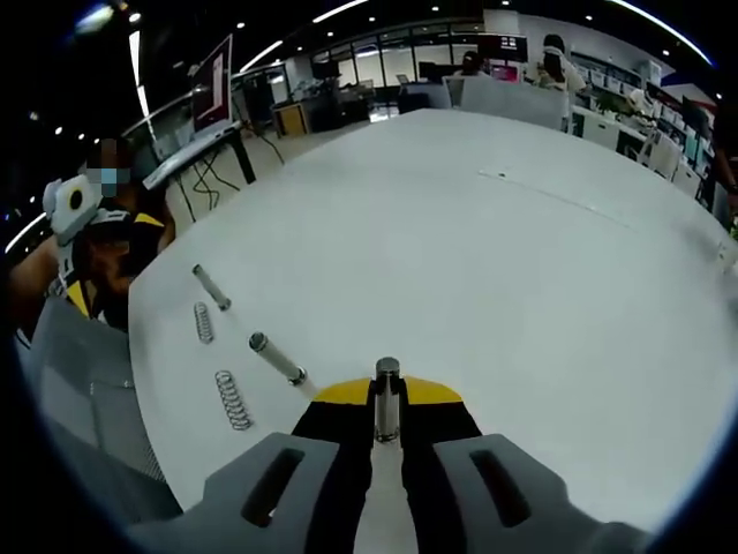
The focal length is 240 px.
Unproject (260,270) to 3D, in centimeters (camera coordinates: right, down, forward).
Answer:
(-13.8, -0.4, 26.3)

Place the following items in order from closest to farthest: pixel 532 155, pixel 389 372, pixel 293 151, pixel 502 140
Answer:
pixel 389 372, pixel 532 155, pixel 502 140, pixel 293 151

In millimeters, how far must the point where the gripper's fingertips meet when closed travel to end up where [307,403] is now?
66

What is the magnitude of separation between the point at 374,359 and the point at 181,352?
213mm

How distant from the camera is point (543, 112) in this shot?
59.8 centimetres

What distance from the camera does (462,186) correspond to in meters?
0.329

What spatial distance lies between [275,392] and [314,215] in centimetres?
24.4

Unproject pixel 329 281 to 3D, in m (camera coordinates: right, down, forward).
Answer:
(-0.047, 0.006, 0.233)

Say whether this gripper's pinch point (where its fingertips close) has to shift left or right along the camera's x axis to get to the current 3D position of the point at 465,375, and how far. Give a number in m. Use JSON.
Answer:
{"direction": "right", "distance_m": 0.055}

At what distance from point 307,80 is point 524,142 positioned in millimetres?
5203

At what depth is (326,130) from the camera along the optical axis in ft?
13.488

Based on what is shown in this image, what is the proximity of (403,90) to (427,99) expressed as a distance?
0.554 meters

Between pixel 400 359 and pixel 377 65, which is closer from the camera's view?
pixel 400 359

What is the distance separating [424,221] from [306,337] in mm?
184

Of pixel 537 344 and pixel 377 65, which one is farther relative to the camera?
pixel 377 65

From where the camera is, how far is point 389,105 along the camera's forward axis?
4139 millimetres

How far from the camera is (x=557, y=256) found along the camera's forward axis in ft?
0.677

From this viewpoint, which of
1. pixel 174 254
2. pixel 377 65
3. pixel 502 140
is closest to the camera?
pixel 174 254

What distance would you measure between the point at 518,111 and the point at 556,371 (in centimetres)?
98.6

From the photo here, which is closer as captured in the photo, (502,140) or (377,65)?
(502,140)

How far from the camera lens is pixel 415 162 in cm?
41.6

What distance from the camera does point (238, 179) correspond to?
2627mm

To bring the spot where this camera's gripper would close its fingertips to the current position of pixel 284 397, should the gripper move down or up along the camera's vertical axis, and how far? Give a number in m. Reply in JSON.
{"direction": "down", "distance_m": 0.029}

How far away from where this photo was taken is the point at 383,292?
21.3 cm

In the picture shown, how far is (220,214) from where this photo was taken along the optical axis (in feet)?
1.378

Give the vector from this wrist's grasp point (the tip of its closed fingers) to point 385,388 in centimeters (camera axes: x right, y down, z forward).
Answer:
(0.0, -0.3, -0.9)

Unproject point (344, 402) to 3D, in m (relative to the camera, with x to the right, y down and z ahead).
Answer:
(-0.013, 0.049, 0.084)
